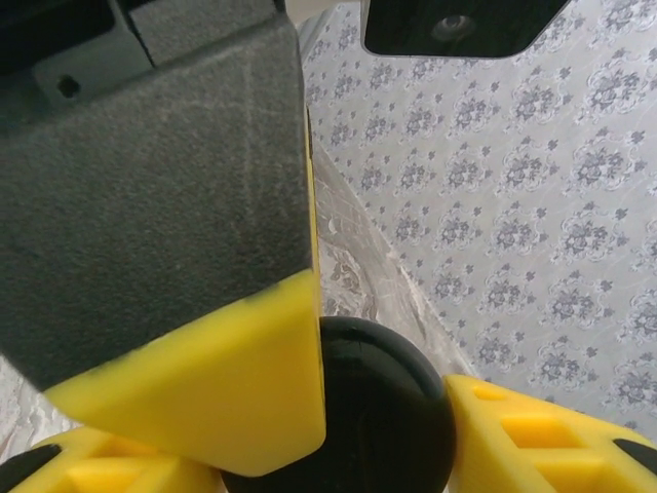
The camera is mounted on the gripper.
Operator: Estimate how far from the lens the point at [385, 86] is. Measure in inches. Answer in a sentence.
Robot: From the viewpoint of this photo, the point at [385, 86] is 26.7 in away.
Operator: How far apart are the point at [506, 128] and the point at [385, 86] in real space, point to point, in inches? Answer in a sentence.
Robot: The point at [506, 128] and the point at [385, 86] are 8.9 in apart.
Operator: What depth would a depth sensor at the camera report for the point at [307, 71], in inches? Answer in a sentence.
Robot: The point at [307, 71] sits 31.8 in from the camera.
